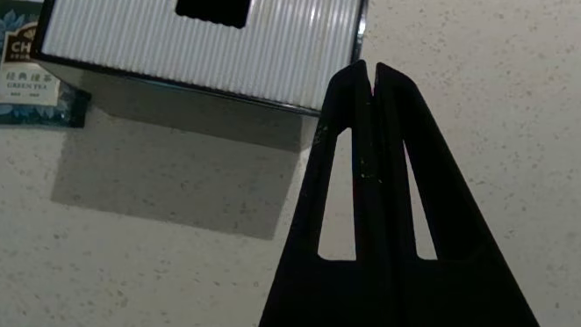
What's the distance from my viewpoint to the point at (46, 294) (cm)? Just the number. 37.6
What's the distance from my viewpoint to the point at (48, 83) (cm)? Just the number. 37.9
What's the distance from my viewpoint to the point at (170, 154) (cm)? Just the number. 38.9
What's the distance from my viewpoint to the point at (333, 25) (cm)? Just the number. 25.0
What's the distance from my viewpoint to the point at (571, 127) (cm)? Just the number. 42.0
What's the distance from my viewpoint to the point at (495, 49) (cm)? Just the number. 41.9
